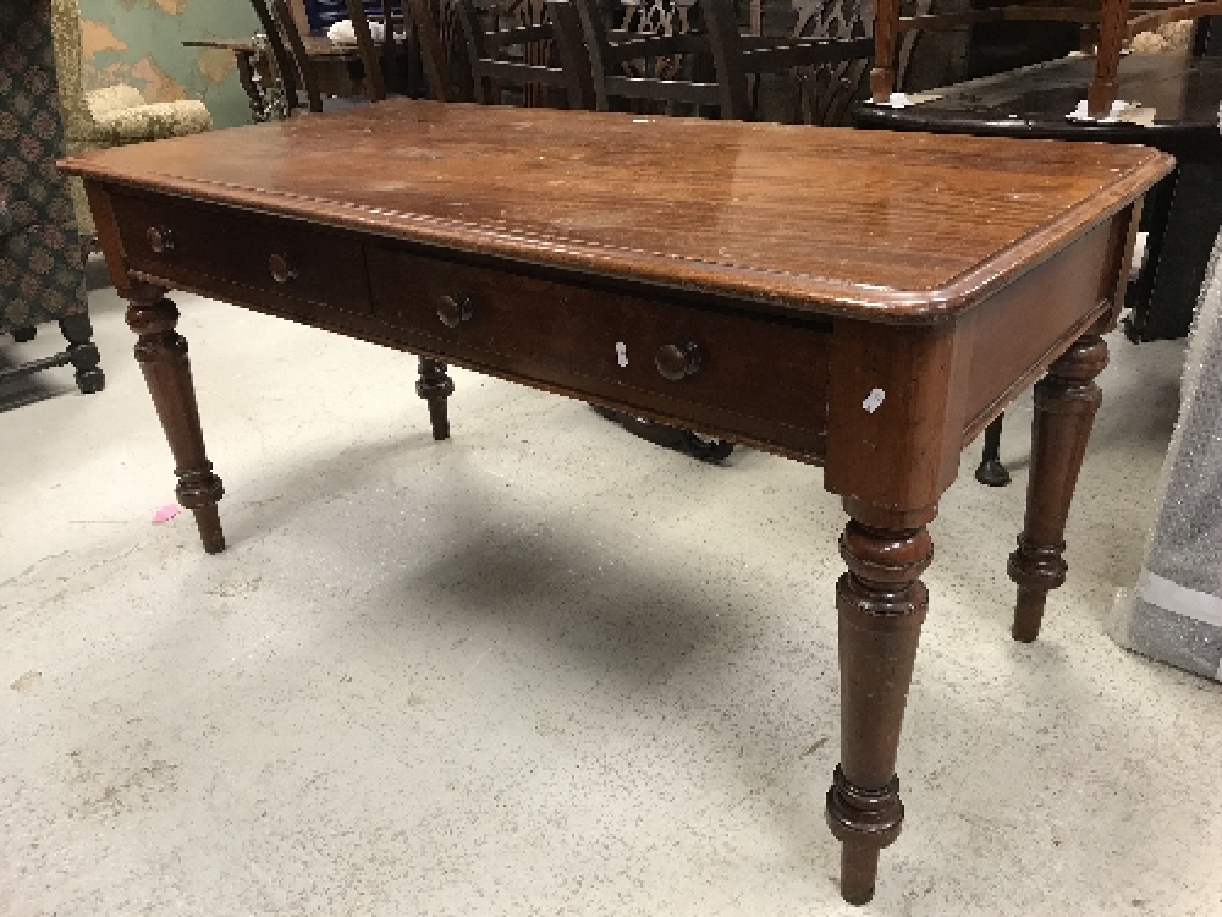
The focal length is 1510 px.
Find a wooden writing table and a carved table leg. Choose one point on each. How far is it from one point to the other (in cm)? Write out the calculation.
Wooden writing table: at (680, 306), depth ≈ 185.5 cm
Carved table leg: at (876, 690), depth ≈ 192.2 cm
Gap across the image ≈ 54.3 cm
Depth gap = 192.2 - 185.5 = 6.7 cm
Distance = sqrt(gap across the image^2 + depth gap^2) = sqrt(54.3^2 + 6.7^2) = 54.7 cm
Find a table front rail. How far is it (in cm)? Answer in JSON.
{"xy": [502, 321], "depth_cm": 206.3}
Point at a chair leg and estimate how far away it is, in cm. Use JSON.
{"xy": [84, 353], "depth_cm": 406.0}
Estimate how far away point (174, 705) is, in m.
2.59
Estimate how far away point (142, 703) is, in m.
2.60
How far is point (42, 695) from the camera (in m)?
2.63
